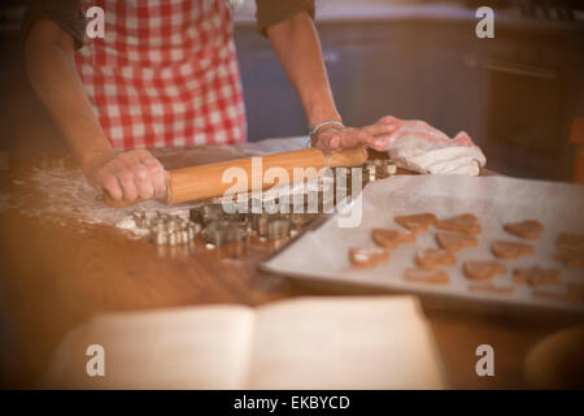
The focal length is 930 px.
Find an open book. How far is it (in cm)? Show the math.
Position in the image: (256, 347)
Edges: (53, 359), (431, 343)
Size in the image = sqrt((431 - 53)**2 + (359 - 343)**2) = 378 px
Real size ~ 40.3 cm
Distance = focal length * real size / size in the image = 930 * 40.3 / 378 = 99.2 cm
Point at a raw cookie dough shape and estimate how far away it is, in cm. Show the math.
Position in the image: (391, 238)
Edges: (371, 237), (414, 239)
Size in the image = sqrt((414 - 371)**2 + (239 - 237)**2) = 43 px
Real size ~ 5.6 cm
Distance = focal length * real size / size in the image = 930 * 5.6 / 43 = 121.1 cm
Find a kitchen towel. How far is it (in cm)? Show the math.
Position in the image: (432, 150)
Edges: (378, 121), (484, 164)
Size in the image = sqrt((484 - 378)**2 + (164 - 121)**2) = 114 px
Real size ~ 19.7 cm
Distance = focal length * real size / size in the image = 930 * 19.7 / 114 = 160.7 cm
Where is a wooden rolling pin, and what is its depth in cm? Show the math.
Position in the image: (218, 186)
Edges: (104, 199), (366, 152)
Size in the image = sqrt((366 - 104)**2 + (199 - 152)**2) = 266 px
Real size ~ 40.0 cm
Distance = focal length * real size / size in the image = 930 * 40.0 / 266 = 139.8 cm
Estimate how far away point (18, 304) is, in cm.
112.4
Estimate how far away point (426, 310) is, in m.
1.066
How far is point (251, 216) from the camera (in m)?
1.314
